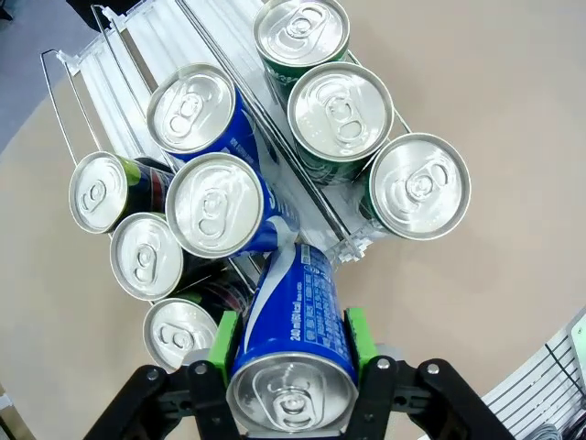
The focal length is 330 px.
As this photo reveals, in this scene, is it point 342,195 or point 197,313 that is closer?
point 197,313

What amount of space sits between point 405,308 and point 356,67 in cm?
22.4

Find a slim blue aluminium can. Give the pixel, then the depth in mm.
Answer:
(295, 339), 106 mm

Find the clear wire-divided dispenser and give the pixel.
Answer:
(137, 41)

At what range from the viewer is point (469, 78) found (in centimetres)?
28.0

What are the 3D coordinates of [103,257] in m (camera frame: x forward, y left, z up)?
(0.318, 0.209, -0.038)

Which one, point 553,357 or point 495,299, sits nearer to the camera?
point 495,299

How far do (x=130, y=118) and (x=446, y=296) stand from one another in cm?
36.6

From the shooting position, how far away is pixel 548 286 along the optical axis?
0.277 meters

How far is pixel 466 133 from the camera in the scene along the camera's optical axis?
0.282m

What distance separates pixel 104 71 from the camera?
30.9 cm

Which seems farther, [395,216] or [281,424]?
[395,216]

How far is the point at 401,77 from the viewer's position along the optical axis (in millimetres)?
286

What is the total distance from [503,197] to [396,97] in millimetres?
144

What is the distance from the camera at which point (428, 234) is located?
0.495ft

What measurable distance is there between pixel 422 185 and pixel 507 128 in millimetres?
217

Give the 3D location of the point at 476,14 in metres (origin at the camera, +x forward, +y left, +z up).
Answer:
(0.276, -0.205, 0.234)

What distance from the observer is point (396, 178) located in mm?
150

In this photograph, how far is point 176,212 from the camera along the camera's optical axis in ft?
0.515
